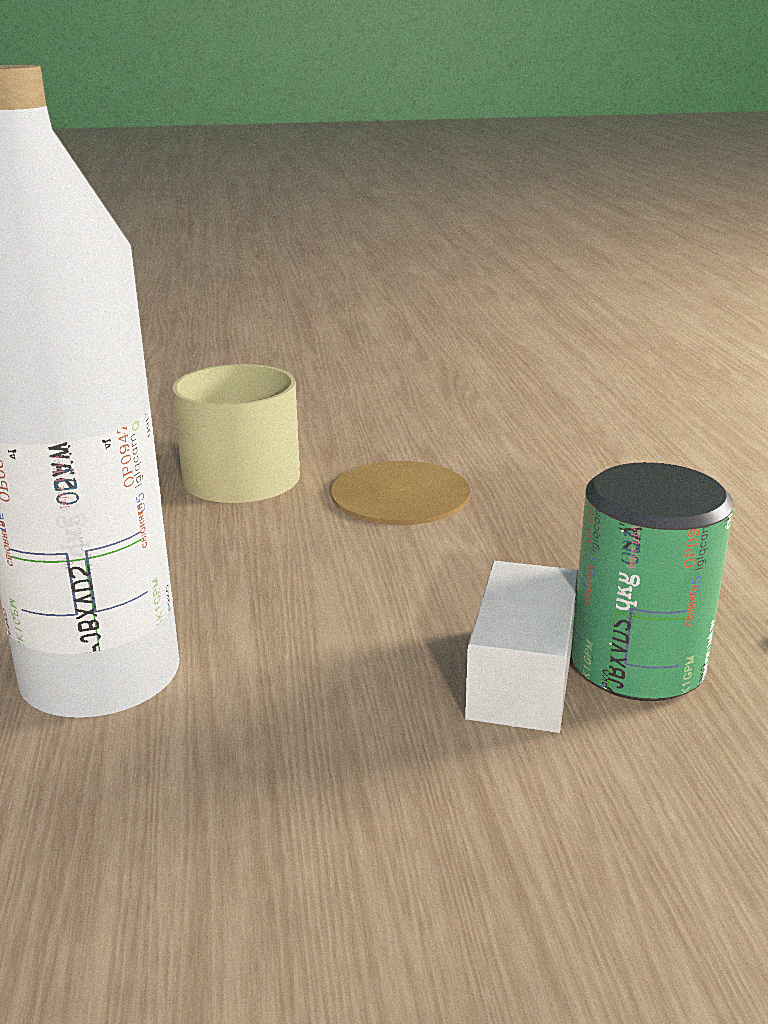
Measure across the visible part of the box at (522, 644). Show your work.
Physical span: about 5.0 cm
Endpoints: (470, 637), (570, 651)
Apparent span = sqrt((570 - 470)^2 + (651 - 637)^2) = 101 px
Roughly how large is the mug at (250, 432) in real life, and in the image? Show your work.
Physical span: about 8.8 cm
Endpoints: (178, 436), (297, 430)
Apparent span = sqrt((297 - 178)^2 + (436 - 430)^2) = 119 px
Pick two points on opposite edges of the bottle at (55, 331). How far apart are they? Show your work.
Physical span: about 31.3 cm
Endpoints: (24, 65), (100, 715)
Apparent span = sqrt((100 - 24)^2 + (715 - 65)^2) = 654 px
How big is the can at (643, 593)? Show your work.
Physical span: about 12.7 cm
Endpoints: (627, 698), (665, 463)
Apparent span = sqrt((665 - 627)^2 + (698 - 463)^2) = 238 px
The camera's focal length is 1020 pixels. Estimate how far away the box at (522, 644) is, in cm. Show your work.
Distance from the camera = focal length * physical span / apparent span = 1020 * 5.0 / 101 = 50.5 cm
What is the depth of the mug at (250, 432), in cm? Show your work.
Distance from the camera = focal length * physical span / apparent span = 1020 * 8.8 / 119 = 75.4 cm
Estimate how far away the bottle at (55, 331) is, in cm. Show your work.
Distance from the camera = focal length * physical span / apparent span = 1020 * 31.3 / 654 = 48.8 cm
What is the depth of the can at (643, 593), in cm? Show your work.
Distance from the camera = focal length * physical span / apparent span = 1020 * 12.7 / 238 = 54.4 cm
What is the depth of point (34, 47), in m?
2.922
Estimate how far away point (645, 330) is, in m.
1.151
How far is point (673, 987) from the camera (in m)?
0.388
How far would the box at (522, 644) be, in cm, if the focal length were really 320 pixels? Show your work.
Distance from the camera = focal length * physical span / apparent span = 320 * 5.0 / 101 = 15.8 cm
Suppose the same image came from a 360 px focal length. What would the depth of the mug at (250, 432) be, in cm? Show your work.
Distance from the camera = focal length * physical span / apparent span = 360 * 8.8 / 119 = 26.6 cm
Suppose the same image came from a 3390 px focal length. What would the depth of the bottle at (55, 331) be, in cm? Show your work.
Distance from the camera = focal length * physical span / apparent span = 3390 * 31.3 / 654 = 162.2 cm
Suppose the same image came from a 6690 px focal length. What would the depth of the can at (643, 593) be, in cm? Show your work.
Distance from the camera = focal length * physical span / apparent span = 6690 * 12.7 / 238 = 357.0 cm
